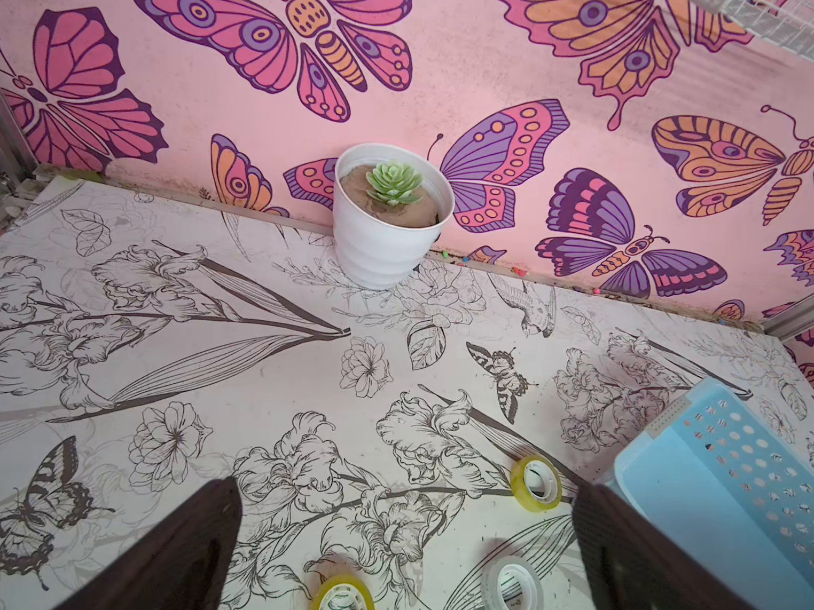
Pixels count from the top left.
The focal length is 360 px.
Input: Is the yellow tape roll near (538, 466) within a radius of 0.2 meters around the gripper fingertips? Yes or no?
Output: No
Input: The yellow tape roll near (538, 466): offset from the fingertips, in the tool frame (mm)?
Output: 129 millimeters to the right, then 214 millimeters down, then 186 millimeters forward
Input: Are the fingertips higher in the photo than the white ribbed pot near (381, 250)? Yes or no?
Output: No
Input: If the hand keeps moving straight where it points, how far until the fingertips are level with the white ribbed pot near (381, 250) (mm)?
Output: 282 millimeters
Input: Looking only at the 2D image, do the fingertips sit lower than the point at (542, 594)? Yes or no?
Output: No
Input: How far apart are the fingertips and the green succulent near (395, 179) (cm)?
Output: 32.4 centimeters
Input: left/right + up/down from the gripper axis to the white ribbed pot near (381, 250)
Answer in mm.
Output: 28 millimeters to the left, then 35 millimeters down
